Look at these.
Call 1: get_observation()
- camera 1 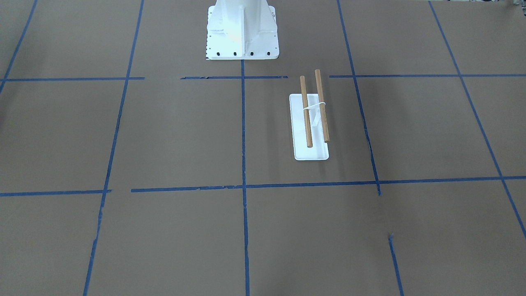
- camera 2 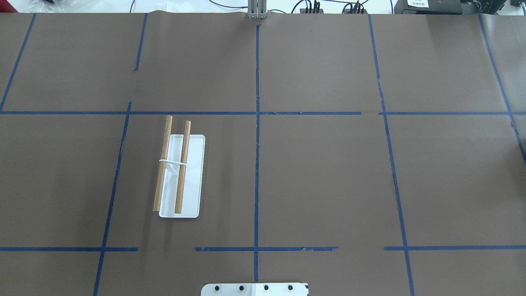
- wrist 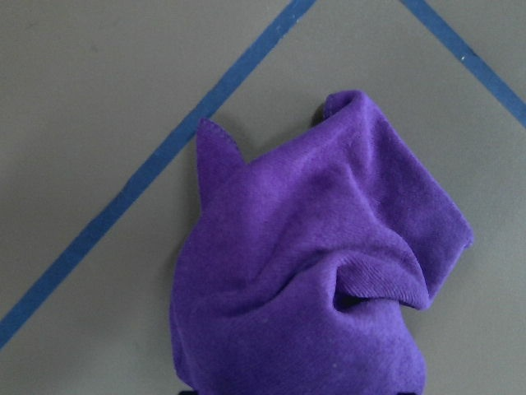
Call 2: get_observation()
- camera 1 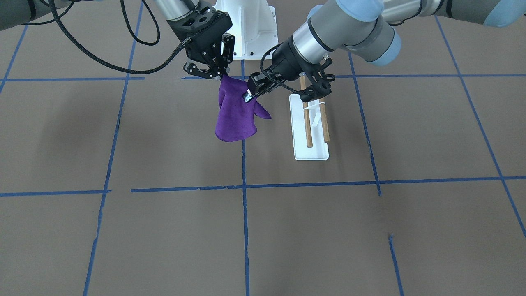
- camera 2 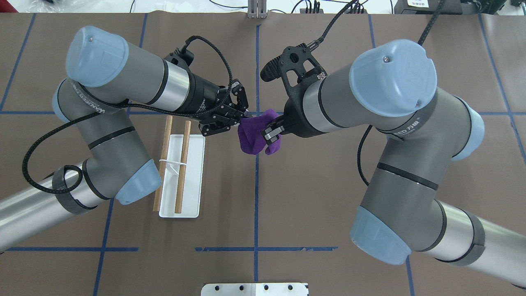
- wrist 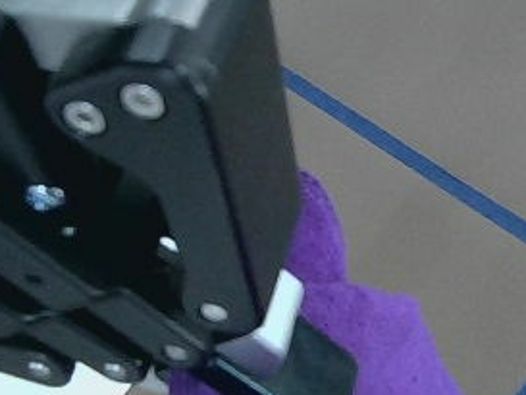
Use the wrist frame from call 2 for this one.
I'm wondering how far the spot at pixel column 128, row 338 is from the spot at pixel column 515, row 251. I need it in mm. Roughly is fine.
307
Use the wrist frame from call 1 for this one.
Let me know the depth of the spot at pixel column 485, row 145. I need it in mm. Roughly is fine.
220
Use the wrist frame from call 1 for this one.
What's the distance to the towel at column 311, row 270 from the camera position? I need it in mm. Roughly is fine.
146
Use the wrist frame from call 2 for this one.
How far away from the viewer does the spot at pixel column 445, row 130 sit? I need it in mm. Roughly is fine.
476
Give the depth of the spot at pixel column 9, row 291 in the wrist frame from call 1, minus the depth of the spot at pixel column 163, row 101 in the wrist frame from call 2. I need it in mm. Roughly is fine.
77
